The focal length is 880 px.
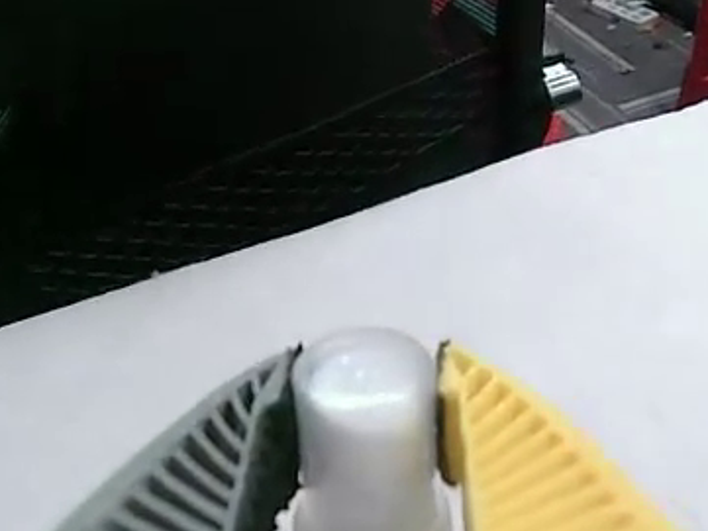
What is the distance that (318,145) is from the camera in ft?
2.351

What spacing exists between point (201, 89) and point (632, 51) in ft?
5.634

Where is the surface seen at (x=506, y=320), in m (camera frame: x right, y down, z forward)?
(0.069, 0.025, 0.401)

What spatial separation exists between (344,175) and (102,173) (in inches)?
7.60

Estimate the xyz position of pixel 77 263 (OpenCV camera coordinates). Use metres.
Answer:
(-0.220, -0.002, 0.715)

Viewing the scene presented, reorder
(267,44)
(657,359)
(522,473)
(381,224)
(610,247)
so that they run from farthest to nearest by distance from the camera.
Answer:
1. (267,44)
2. (381,224)
3. (610,247)
4. (657,359)
5. (522,473)

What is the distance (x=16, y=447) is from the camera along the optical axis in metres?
0.391

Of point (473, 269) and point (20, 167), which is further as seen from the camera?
point (20, 167)

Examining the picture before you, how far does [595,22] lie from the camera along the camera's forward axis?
2.264 metres

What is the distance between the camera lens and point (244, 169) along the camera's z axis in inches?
27.79

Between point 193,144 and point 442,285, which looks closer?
point 442,285

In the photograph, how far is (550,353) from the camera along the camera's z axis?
1.248 feet

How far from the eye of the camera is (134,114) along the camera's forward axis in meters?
0.643

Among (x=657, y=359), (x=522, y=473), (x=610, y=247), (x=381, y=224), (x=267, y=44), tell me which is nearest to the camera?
(x=522, y=473)

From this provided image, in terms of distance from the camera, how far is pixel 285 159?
2.339 feet

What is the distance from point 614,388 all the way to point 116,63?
0.414 metres

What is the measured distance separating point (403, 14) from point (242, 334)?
338 mm

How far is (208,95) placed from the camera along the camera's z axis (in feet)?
2.140

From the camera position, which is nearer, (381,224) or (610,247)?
(610,247)

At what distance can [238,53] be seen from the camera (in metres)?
0.638

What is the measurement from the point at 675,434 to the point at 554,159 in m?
0.197

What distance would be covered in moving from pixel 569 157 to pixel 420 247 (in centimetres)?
10.7

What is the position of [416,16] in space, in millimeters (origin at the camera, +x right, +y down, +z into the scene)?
(48, -192, 671)
